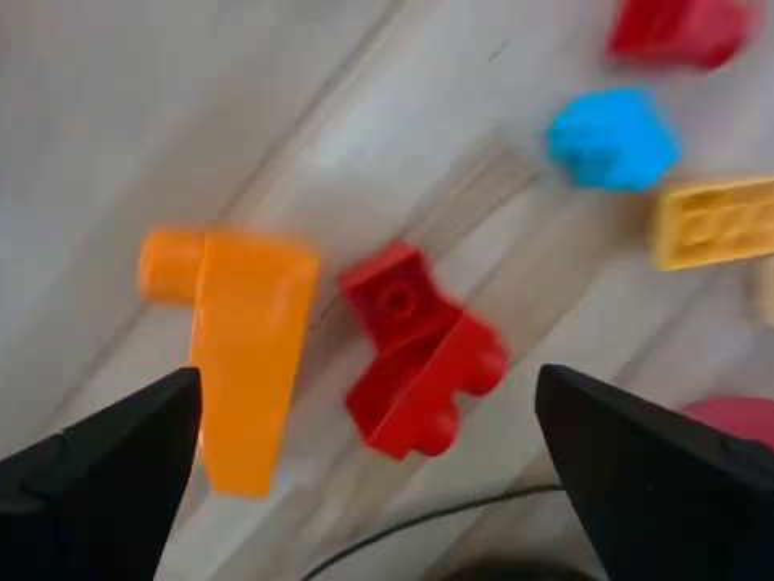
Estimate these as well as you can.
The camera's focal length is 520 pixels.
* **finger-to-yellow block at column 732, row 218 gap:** 19 cm
